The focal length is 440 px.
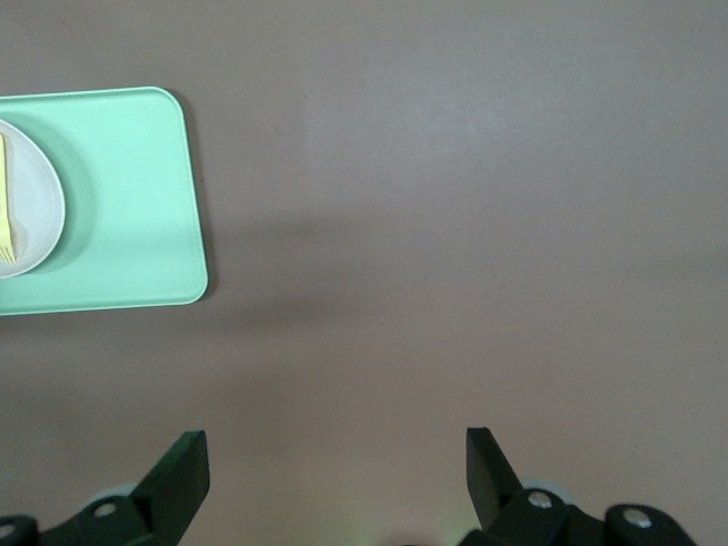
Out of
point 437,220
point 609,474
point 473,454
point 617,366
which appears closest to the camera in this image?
point 473,454

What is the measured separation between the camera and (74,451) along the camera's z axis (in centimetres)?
63.9

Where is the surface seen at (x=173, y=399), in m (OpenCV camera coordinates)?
(-0.272, 0.176, 0.617)

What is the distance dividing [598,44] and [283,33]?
36.1 centimetres

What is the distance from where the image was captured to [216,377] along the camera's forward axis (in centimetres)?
60.7

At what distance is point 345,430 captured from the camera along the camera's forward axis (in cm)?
62.5

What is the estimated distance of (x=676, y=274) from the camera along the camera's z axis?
563 mm

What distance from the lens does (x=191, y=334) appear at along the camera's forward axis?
23.33 inches

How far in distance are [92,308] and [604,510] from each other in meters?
0.786

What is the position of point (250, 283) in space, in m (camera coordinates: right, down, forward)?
(-0.151, 0.012, 0.574)

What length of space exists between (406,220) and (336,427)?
0.308 m

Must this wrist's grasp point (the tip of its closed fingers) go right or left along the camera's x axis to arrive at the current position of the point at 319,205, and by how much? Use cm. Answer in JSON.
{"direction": "left", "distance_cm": 4.9}

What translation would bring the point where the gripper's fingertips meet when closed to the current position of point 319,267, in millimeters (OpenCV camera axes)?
(-51, -69, 404)

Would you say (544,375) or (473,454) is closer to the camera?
(473,454)

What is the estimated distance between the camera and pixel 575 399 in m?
0.608

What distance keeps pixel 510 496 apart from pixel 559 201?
0.499m

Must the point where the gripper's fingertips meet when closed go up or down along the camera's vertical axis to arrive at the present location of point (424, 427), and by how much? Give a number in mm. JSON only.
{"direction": "down", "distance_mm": 156}

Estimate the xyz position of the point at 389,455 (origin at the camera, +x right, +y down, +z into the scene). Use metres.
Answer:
(0.033, 0.261, 0.634)

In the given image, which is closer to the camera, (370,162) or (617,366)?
(370,162)

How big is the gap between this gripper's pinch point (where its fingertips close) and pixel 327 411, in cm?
47.5

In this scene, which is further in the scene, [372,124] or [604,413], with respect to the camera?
[604,413]

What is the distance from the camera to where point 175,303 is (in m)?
0.576

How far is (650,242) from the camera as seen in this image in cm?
55.4

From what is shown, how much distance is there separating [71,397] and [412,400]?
482 millimetres

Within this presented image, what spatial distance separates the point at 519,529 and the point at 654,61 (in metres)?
0.590

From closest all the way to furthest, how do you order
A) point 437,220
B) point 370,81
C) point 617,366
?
1. point 370,81
2. point 437,220
3. point 617,366

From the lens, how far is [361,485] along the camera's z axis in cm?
64.6
